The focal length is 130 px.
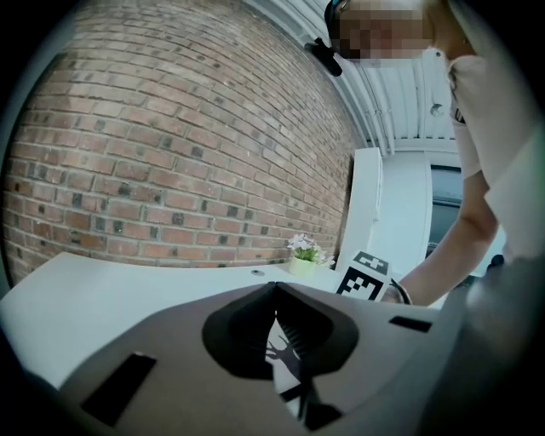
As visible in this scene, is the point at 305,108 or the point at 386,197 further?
the point at 386,197

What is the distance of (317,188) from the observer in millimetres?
869

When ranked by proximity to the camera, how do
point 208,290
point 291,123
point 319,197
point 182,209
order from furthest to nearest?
1. point 319,197
2. point 291,123
3. point 182,209
4. point 208,290

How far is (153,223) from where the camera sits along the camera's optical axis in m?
0.32

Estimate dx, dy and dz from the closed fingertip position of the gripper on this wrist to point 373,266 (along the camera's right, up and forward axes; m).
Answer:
(0.130, -0.013, 0.033)

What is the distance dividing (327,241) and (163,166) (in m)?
1.21

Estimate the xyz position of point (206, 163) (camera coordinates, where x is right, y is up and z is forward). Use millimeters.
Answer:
(-235, 198, 407)

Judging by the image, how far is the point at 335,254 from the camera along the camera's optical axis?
1287mm

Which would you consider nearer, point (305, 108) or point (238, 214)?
point (238, 214)

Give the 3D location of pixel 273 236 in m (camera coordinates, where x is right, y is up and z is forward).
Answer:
(0.007, -0.094, 0.663)

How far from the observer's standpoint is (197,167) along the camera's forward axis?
1.278 ft

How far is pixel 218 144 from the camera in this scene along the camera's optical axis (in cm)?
42.1

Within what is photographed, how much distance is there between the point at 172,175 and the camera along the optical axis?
0.34 m

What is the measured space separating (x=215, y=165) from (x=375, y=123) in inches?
83.24

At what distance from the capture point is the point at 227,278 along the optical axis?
413 mm

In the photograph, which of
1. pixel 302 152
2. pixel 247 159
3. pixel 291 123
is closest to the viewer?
pixel 247 159

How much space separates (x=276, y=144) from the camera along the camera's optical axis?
1.933 feet

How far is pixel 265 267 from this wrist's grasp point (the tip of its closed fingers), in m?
0.51

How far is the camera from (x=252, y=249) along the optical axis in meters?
0.59

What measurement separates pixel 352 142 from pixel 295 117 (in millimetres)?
1150

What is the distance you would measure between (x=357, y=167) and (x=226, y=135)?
1.31m

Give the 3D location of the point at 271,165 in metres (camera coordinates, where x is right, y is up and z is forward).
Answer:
(-0.006, 0.254, 0.589)

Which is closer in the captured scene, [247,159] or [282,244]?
[247,159]

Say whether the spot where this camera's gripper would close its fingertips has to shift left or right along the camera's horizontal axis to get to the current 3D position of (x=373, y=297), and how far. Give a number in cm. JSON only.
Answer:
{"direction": "right", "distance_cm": 12.1}

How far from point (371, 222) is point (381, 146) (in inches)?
65.28

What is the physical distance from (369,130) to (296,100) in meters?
1.62

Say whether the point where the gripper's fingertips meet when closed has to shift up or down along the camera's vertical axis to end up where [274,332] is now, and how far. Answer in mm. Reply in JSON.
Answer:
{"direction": "down", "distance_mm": 188}
